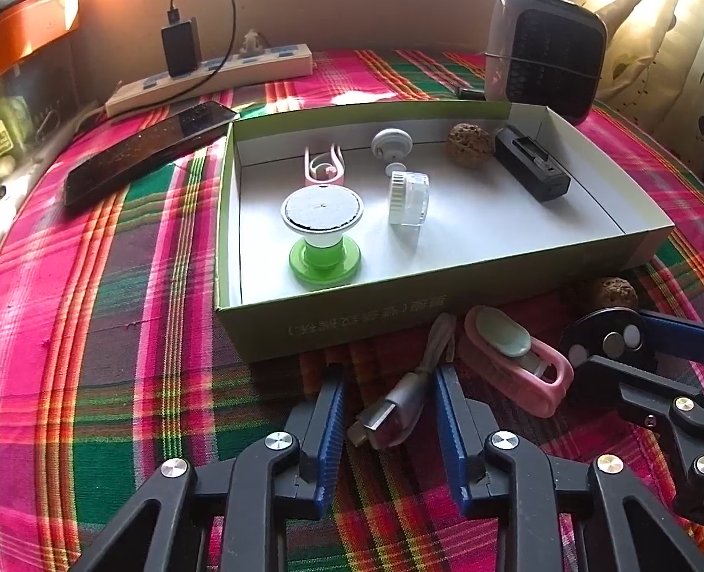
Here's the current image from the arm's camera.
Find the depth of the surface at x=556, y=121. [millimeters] 220 mm.
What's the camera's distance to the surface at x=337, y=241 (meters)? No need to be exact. 0.15 m.
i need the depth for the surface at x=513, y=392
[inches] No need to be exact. 5 in.
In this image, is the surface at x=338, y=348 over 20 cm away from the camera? No.
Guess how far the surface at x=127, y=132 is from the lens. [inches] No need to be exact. 11 in.
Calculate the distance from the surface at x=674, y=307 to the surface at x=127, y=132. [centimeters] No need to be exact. 48 cm.
